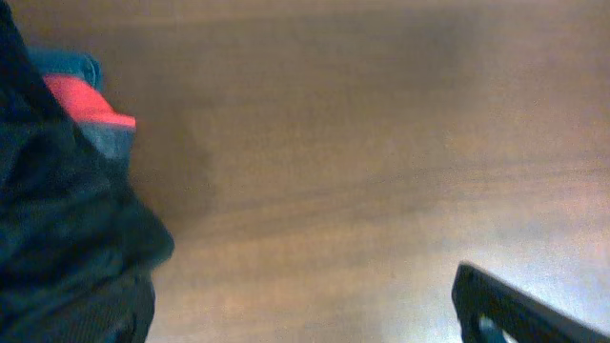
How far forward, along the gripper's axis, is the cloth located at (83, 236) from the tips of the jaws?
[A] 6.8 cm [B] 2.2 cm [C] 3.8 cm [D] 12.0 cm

[D] 12.0 cm

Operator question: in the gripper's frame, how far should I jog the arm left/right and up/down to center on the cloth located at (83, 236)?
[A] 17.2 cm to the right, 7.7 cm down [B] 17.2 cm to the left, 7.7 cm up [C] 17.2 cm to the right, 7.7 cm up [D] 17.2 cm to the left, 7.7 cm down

[D] 17.2 cm to the left, 7.7 cm down

